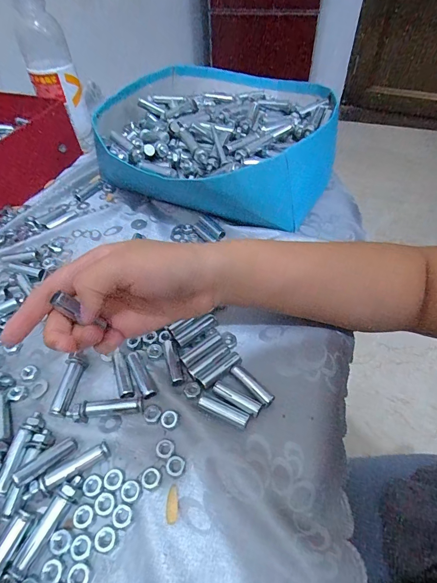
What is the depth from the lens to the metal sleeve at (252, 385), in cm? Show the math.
Edge pixels: (232, 367), (271, 403)
True size across the line of sight: about 4.2 cm
Size in the image = sqrt((271 - 232)^2 + (403 - 367)^2) = 53 px
Focal length: about 330 px
Depth = focal length * true size / size in the image = 330 * 4.2 / 53 = 26.2 cm
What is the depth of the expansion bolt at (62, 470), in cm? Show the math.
Edge pixels: (22, 498), (108, 447)
True size across the line of sight: about 6.8 cm
Size in the image = sqrt((108 - 22)^2 + (498 - 447)^2) = 100 px
Depth = focal length * true size / size in the image = 330 * 6.8 / 100 = 22.4 cm
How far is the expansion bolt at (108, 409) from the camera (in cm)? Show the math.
Edge pixels: (66, 413), (141, 407)
True size across the line of sight: about 5.7 cm
Size in the image = sqrt((141 - 66)^2 + (413 - 407)^2) = 75 px
Depth = focal length * true size / size in the image = 330 * 5.7 / 75 = 25.1 cm
